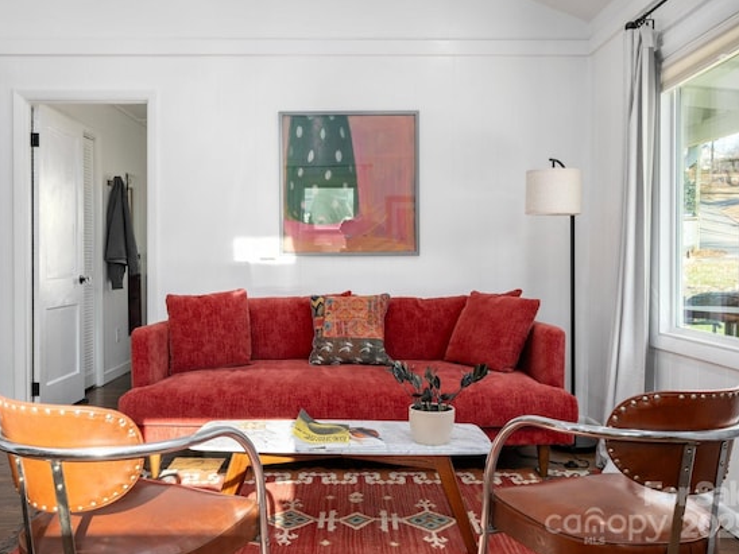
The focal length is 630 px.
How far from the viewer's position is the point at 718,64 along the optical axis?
3.01 metres

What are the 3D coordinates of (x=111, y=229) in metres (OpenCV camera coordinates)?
(-2.28, -0.42, 5.48)

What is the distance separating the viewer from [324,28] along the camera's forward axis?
4288mm

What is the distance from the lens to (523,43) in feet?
14.2

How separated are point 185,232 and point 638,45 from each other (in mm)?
3010

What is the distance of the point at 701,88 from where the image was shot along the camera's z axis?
3182 millimetres

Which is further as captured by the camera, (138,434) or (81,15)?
(81,15)

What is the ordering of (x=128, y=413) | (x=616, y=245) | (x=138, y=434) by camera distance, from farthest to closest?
(x=616, y=245) > (x=128, y=413) > (x=138, y=434)

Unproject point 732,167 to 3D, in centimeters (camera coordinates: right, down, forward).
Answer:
(166, -50, 291)

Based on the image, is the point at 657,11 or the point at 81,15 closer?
the point at 657,11

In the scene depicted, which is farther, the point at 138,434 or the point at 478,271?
the point at 478,271

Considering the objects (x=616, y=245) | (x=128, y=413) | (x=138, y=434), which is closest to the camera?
(x=138, y=434)

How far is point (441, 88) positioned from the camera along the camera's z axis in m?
4.33

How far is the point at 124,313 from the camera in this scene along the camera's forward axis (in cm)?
604

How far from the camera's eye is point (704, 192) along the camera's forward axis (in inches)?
125

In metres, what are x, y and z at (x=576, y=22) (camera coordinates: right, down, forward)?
(1.42, -1.75, 4.34)

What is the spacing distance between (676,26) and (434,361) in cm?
224

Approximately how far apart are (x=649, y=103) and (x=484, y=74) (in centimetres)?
126

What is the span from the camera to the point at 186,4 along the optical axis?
4.25 m

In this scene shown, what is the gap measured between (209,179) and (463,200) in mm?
1752

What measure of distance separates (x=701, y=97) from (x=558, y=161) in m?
1.06

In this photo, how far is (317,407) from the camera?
3.16m

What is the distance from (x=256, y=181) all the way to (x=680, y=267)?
8.74ft
